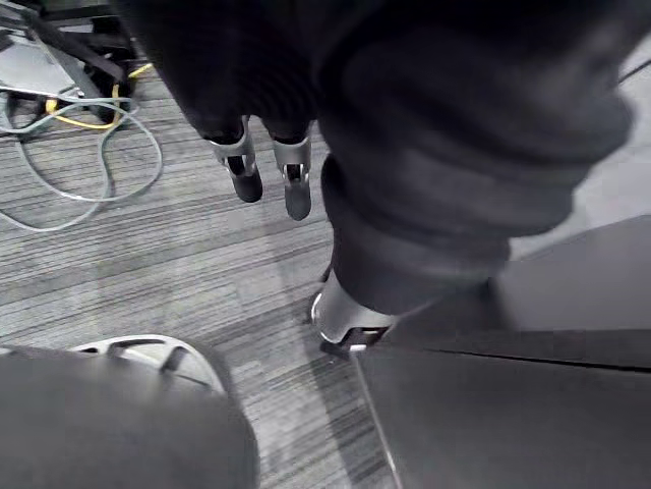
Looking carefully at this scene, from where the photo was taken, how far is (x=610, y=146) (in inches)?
1.99

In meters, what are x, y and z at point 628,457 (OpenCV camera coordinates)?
(0.137, 0.094, 0.142)

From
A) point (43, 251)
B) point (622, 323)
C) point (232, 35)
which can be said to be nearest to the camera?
point (232, 35)

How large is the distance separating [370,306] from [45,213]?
65.7cm

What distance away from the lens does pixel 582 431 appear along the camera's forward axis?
161mm

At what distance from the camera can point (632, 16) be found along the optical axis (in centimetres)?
4.4

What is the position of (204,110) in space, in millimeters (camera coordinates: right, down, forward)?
(-38, -43, 90)

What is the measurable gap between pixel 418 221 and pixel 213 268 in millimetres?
571

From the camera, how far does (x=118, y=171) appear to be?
57.5cm

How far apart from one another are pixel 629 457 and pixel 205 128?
0.759 ft

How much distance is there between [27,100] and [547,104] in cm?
82.2

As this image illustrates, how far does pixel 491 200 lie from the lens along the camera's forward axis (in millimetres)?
62

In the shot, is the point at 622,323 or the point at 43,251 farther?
the point at 43,251

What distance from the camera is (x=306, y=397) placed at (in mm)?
587

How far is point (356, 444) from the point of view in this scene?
0.598m

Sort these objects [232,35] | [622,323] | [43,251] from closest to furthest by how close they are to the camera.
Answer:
[232,35], [622,323], [43,251]

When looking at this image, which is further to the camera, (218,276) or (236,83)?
(218,276)

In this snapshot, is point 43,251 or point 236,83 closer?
point 236,83

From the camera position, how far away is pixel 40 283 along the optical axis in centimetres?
49.0

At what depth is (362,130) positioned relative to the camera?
0.203 ft

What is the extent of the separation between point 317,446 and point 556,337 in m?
0.525

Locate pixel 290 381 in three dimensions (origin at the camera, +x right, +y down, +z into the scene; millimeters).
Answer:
(-85, 236, 584)
